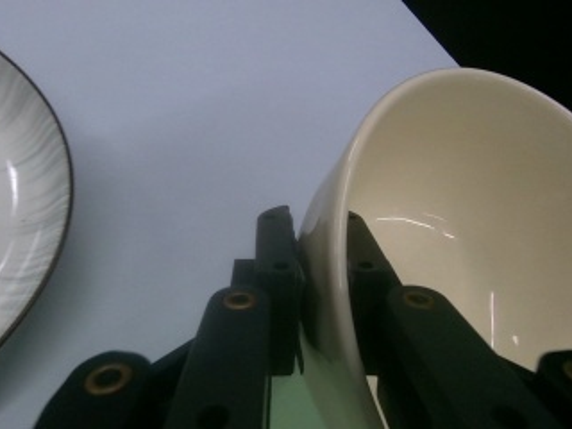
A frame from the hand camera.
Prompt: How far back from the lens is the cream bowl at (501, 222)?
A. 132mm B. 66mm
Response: A.

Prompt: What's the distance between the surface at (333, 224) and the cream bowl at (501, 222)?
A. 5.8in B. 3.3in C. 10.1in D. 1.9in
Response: B.

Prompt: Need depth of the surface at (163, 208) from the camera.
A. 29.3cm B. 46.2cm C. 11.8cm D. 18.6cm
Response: D.

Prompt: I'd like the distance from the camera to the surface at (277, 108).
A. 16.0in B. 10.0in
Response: B.

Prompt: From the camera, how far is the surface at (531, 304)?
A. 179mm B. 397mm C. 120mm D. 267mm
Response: C.

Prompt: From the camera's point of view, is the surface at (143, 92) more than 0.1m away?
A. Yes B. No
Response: A.

